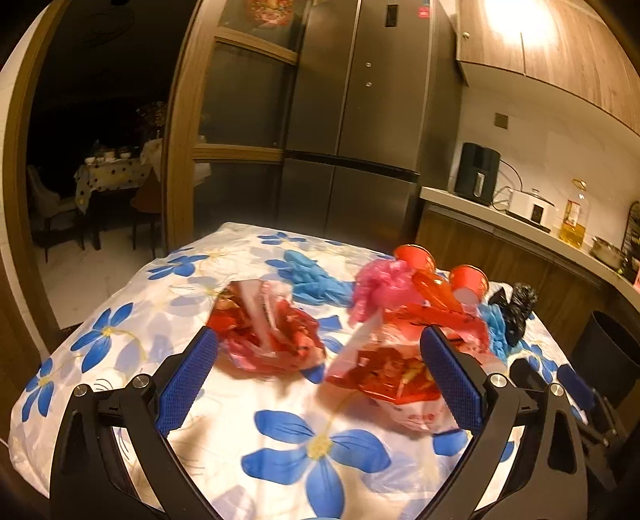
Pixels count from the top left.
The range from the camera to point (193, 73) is 71.1 centimetres.
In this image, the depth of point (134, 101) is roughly 156.4 centimetres.
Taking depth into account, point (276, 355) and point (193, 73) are 112.8 centimetres apart.
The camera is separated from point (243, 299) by 18.1 centimetres.
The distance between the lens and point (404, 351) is 15.3 centimetres.
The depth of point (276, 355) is 17.1 centimetres.
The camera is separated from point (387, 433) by 15.2 centimetres.
